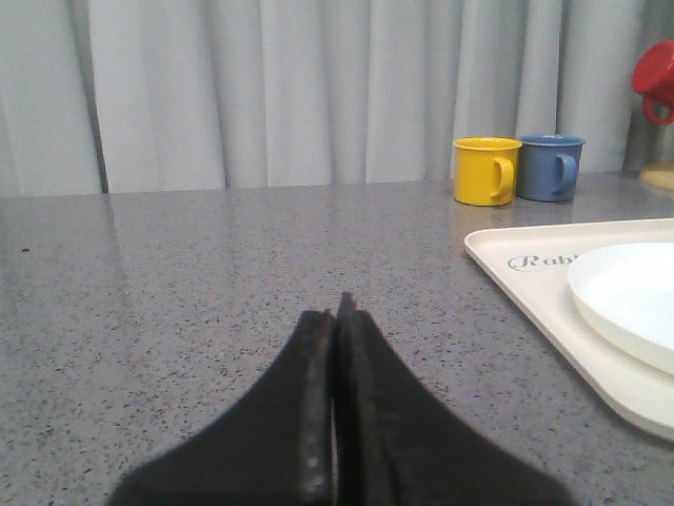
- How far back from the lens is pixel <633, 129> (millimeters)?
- 736 mm
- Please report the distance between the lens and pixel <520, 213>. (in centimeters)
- 56.6 cm
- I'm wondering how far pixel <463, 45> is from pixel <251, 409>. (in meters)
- 0.672 m
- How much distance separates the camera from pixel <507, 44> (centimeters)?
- 68.0 cm
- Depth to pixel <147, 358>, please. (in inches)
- 12.2 in
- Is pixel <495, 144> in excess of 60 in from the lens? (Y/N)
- N
